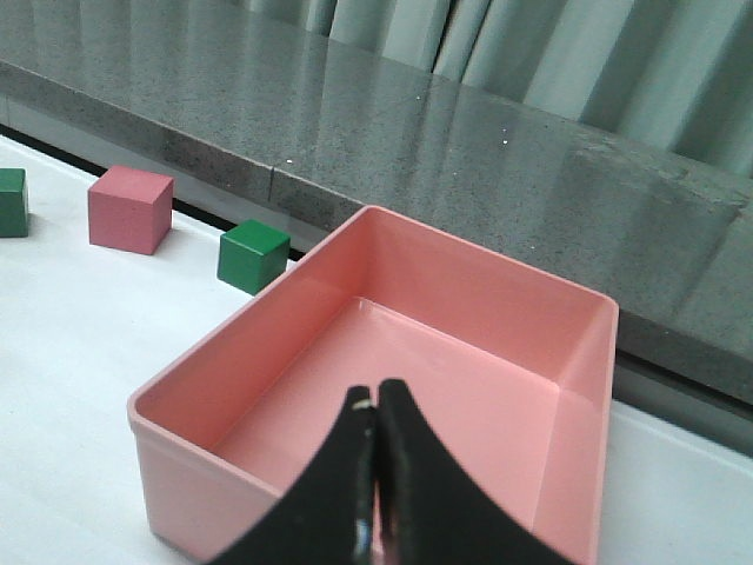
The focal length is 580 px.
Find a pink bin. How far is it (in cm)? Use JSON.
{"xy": [500, 346], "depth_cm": 54.7}
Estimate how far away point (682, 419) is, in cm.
53.7
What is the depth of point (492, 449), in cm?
45.3
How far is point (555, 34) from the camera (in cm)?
107.0
